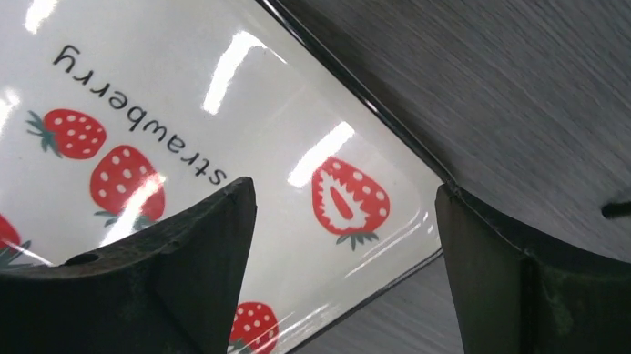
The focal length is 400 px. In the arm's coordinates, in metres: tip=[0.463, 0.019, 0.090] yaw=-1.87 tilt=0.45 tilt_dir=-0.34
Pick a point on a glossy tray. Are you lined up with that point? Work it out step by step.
Glossy tray: pixel (151, 94)
Spot straight below the gripper: (344, 119)
Offset right in the picture ≈ -0.104 m
Offset up in the picture ≈ 0.014 m
Picture right, in the arm's axes = (cos(yaw), sin(yaw)) = (cos(-1.87), sin(-1.87)) = (-0.295, -0.956)
Picture up, in the arm's axes = (-sin(yaw), cos(yaw)) = (0.956, -0.295)
Move = offset right × picture right + offset up × picture up = -0.104 × (-0.295, -0.956) + 0.014 × (0.956, -0.295) = (0.044, 0.095) m
Target = tip + move = (0.463, 0.019) + (0.044, 0.095) = (0.507, 0.114) m
Distance to move = √(0.044² + 0.095²) = 0.105 m
Lined up (within 0.02 m)? 0.105 ≥ 0.02, so no
